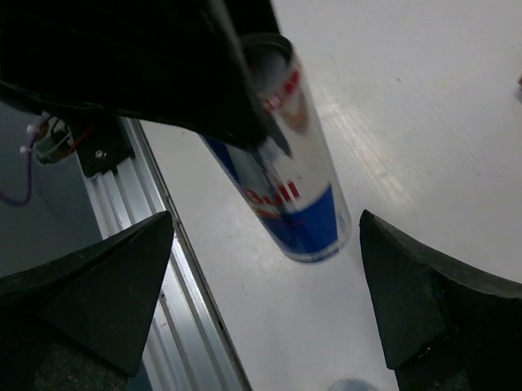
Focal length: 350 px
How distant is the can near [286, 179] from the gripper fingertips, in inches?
Roughly 0.8 inches.
